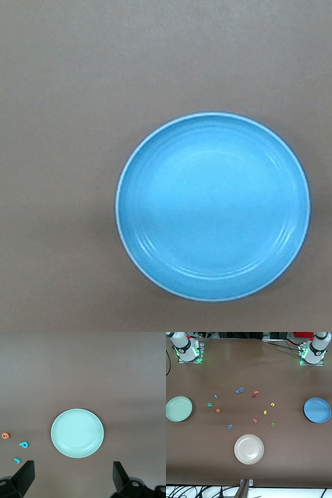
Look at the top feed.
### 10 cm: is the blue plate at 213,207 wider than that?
Yes.

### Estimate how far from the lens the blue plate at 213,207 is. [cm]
55.2

